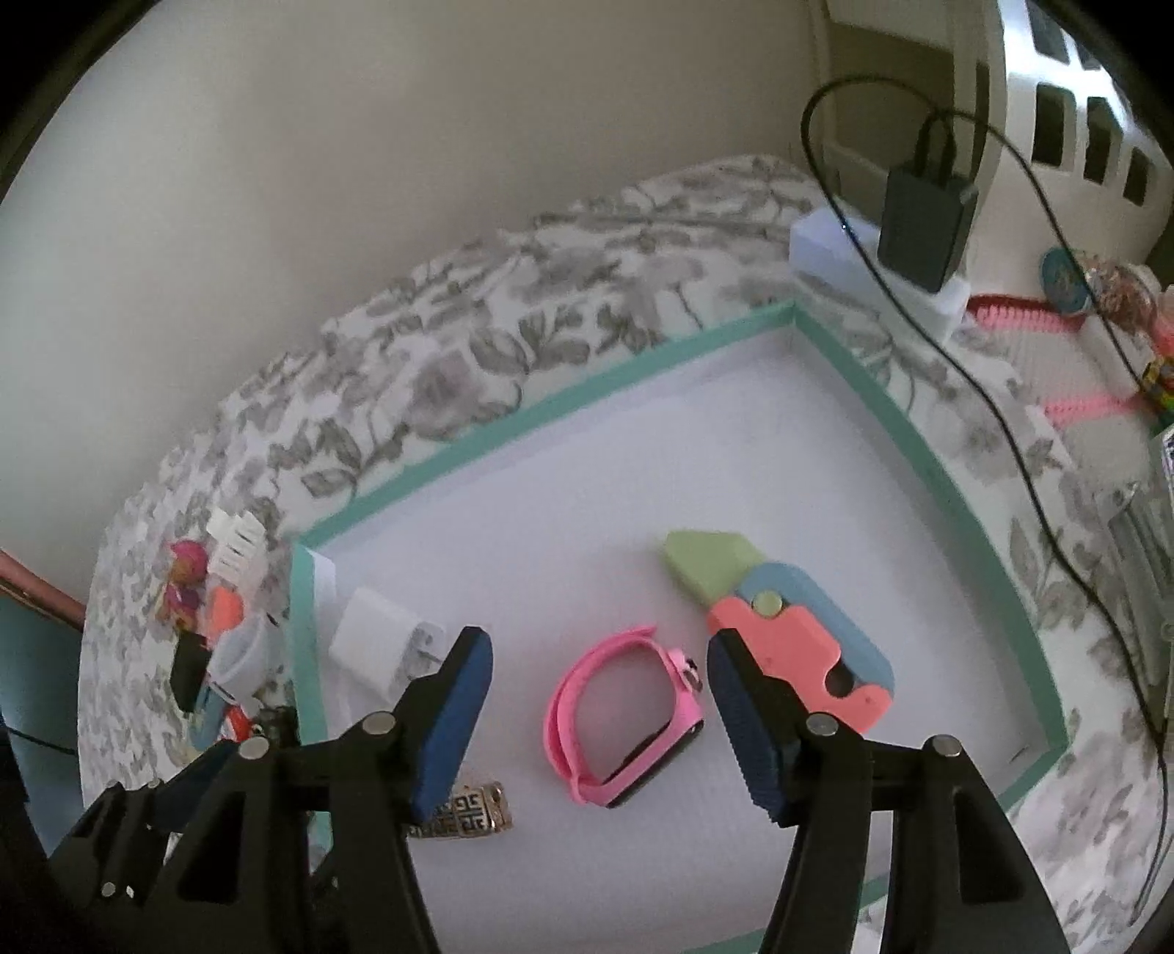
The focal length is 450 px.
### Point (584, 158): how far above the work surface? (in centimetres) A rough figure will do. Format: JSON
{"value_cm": 3}

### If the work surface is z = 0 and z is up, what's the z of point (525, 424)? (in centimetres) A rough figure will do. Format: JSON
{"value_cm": 2}

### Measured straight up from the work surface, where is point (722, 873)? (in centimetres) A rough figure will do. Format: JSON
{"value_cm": 0}

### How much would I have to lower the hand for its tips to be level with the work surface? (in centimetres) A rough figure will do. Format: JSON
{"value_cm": 5}

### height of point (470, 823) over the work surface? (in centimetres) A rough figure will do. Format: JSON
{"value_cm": 2}

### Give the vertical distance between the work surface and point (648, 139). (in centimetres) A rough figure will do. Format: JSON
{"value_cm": 3}

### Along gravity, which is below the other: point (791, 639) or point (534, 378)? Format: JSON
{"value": "point (534, 378)"}

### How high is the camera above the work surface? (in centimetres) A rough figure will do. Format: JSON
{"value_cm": 17}

